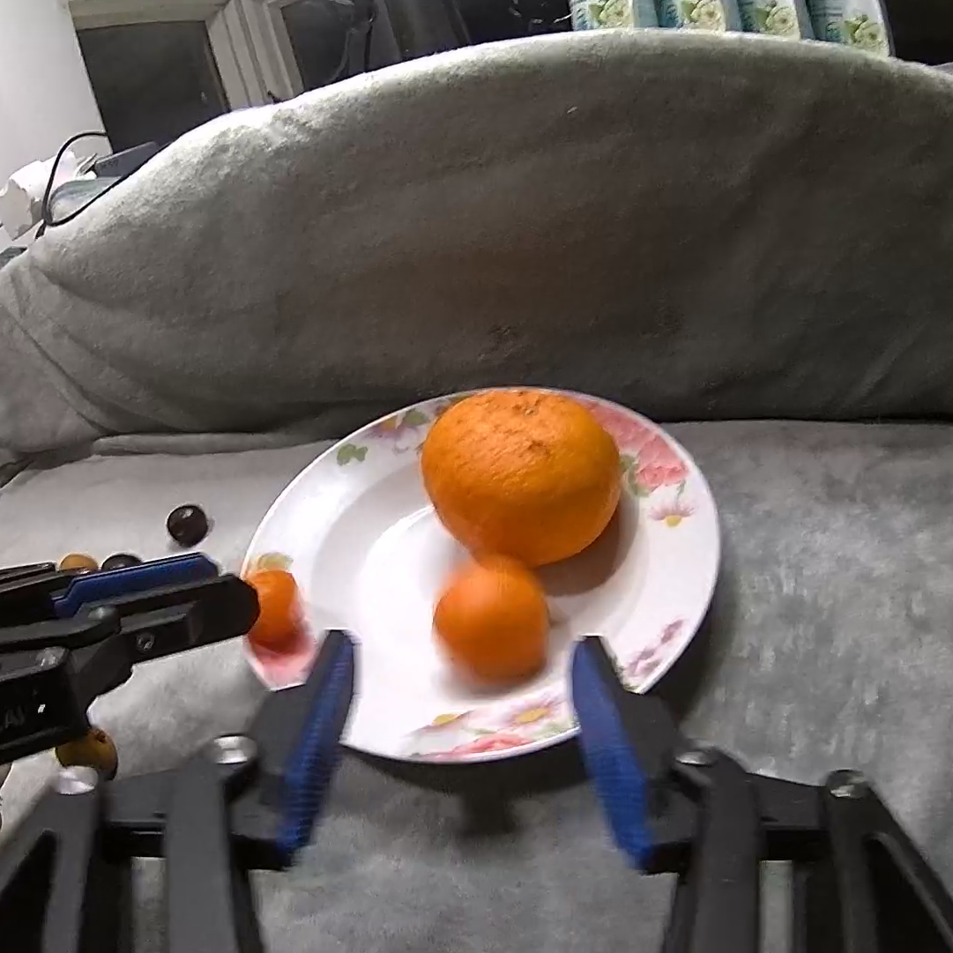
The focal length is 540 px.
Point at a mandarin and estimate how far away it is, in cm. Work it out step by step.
Position in the image: (492, 625)
Edges: (433, 621), (549, 621)
Apparent size = 549 - 433 = 116 px
Actual size ≈ 3.8 cm
Depth = focal length * actual size / apparent size = 540 * 3.8 / 116 = 17.7 cm
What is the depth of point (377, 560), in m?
0.231
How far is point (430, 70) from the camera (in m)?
0.177
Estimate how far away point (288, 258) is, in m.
0.236
